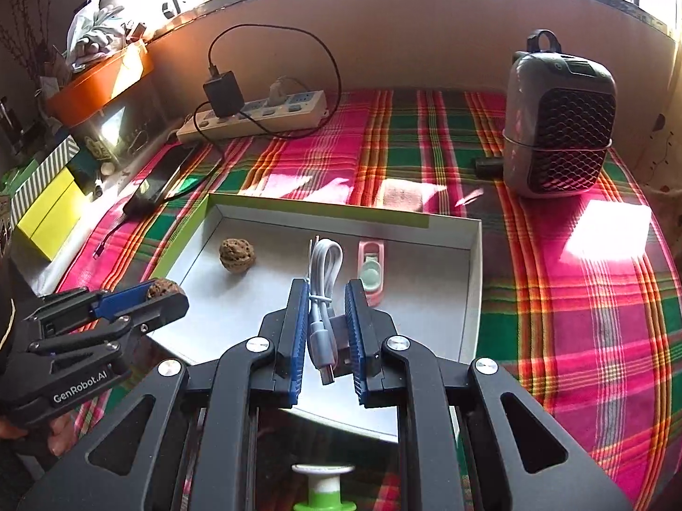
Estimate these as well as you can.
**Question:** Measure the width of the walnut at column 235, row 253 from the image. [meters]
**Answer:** 0.029 m

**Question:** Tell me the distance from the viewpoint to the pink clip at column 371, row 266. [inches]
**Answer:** 7.5 in

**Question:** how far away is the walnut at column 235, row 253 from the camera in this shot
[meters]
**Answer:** 0.219 m

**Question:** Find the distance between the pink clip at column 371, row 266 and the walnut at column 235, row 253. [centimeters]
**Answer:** 10.5 cm

